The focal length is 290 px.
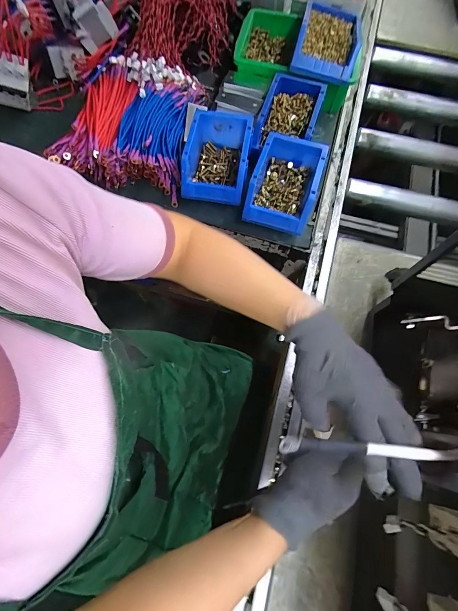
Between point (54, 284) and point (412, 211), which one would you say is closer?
point (54, 284)

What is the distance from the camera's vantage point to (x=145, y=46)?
570mm

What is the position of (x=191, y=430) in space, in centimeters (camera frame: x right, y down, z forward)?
(-6.8, 22.6, 52.9)

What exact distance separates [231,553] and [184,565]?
1.80 inches

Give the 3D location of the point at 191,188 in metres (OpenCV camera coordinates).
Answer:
(-0.065, -0.202, 0.505)

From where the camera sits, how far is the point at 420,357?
46.4 cm

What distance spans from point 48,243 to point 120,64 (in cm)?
58.9

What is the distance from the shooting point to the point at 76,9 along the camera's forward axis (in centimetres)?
54.5

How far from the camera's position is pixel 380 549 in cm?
38.8

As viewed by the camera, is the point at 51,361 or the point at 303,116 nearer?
the point at 51,361

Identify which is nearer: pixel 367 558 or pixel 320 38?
pixel 367 558

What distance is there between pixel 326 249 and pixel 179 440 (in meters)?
0.425

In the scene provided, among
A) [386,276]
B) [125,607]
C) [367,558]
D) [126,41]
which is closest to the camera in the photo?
[125,607]

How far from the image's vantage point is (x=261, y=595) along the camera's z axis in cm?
36.8

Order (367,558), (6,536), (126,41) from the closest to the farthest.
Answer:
(6,536) < (367,558) < (126,41)

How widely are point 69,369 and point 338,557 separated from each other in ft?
1.393

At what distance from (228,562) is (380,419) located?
184mm

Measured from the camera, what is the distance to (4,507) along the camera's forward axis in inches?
6.88

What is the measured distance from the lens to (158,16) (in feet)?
1.861

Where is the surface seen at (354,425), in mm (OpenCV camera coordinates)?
(109, 105, 254)

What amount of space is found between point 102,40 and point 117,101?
0.401 ft

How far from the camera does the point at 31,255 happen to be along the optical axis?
0.195 metres

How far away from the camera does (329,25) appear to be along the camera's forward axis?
58.4 cm
